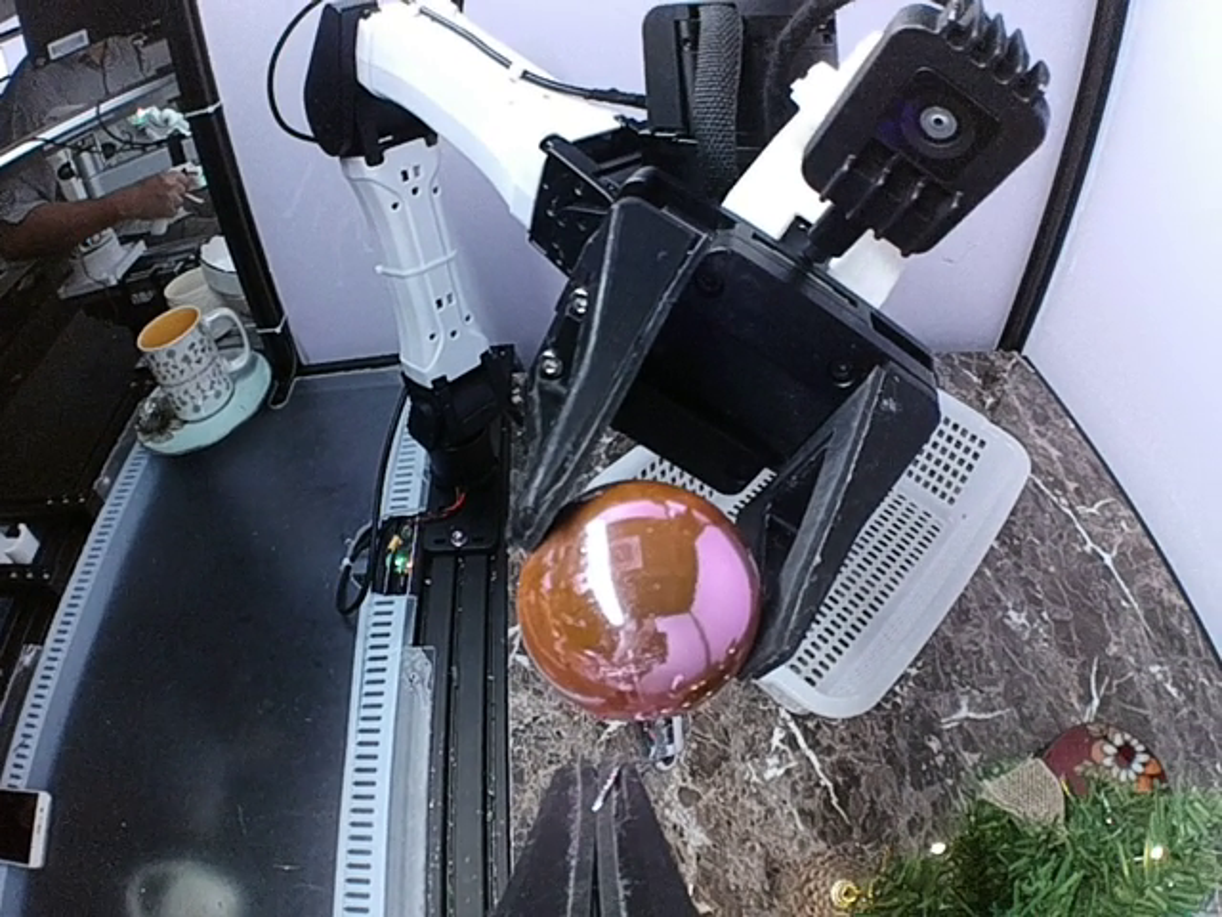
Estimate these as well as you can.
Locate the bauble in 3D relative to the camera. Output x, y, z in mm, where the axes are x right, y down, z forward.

(8, 24, 109)

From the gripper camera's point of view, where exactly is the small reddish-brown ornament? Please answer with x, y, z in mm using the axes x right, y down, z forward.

(422, 246, 394)

